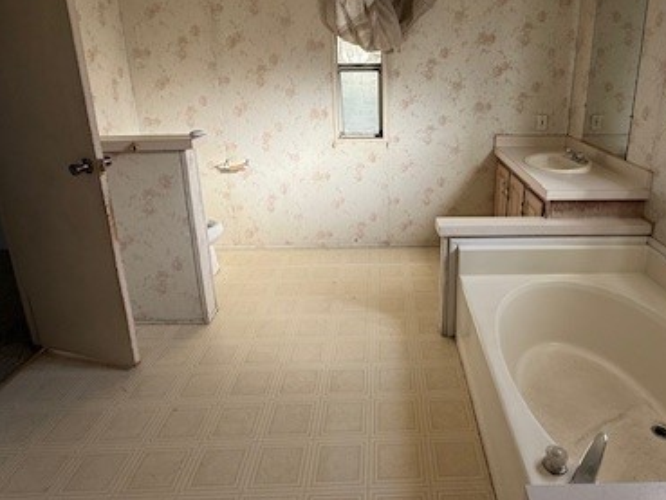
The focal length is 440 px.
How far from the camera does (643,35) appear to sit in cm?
188

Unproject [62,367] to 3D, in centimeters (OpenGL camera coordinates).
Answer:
(-124, -51, -245)

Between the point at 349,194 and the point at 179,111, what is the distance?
4.33 feet

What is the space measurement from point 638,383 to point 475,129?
189cm

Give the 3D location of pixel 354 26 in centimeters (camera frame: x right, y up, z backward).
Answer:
(15, 149, -273)

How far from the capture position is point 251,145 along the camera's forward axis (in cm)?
326

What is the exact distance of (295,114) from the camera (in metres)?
3.12

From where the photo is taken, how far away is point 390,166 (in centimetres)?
320

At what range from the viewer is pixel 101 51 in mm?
2763

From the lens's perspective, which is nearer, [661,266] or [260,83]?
[661,266]

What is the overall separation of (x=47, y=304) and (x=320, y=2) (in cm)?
227

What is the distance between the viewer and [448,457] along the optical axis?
5.60ft

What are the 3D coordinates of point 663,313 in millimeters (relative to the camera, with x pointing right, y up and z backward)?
(1378, -257, -1697)

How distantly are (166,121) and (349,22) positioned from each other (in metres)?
1.46

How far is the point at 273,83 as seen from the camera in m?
3.05

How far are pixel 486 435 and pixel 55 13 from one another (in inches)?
88.6

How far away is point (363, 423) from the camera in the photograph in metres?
1.91

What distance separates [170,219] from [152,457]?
3.72 feet

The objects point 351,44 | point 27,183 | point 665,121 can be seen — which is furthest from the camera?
point 351,44

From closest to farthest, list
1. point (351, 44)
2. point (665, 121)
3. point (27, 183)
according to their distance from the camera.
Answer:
point (665, 121), point (27, 183), point (351, 44)

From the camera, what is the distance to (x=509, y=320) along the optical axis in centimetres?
194

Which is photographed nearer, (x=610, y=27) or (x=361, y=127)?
(x=610, y=27)

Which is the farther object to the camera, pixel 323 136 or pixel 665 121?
pixel 323 136
